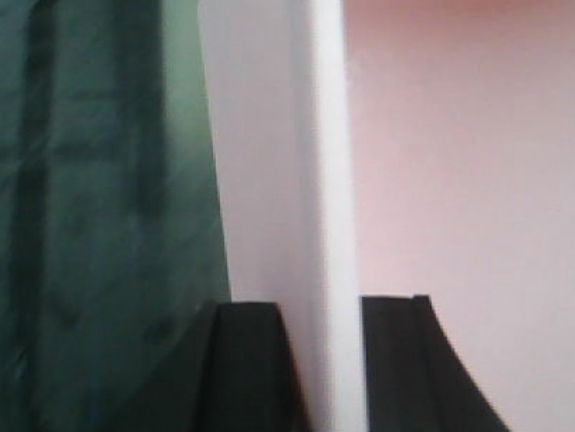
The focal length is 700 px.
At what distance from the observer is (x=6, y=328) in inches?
13.04

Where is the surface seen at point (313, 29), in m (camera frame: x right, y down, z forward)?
(0.003, -0.022, 0.082)

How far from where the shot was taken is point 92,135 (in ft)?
1.262

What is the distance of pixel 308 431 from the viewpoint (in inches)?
3.41

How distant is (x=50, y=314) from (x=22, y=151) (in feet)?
0.305

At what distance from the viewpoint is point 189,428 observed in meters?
0.078

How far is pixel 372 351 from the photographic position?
3.40 inches

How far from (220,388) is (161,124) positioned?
32.0 cm

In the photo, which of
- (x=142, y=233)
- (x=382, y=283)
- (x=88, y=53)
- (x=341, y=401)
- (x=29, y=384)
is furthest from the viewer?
(x=88, y=53)

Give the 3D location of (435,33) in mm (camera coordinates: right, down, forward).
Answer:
(46, -57, 214)

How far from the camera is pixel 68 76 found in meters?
0.401

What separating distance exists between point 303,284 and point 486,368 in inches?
5.29

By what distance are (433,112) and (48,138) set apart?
24.1cm

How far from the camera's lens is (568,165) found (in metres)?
0.214

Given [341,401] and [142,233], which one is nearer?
[341,401]

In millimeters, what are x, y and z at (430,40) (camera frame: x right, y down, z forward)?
(45, -55, 214)

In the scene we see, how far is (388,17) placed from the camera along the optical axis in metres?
0.213

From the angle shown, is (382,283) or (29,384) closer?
(382,283)

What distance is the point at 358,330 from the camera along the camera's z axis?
7.9 centimetres

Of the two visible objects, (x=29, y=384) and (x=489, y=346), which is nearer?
(x=489, y=346)

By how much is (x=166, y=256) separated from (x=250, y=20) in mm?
249

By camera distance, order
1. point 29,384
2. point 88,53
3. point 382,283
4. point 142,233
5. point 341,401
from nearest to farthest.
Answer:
point 341,401, point 382,283, point 29,384, point 142,233, point 88,53

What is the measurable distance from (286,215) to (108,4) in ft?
1.201
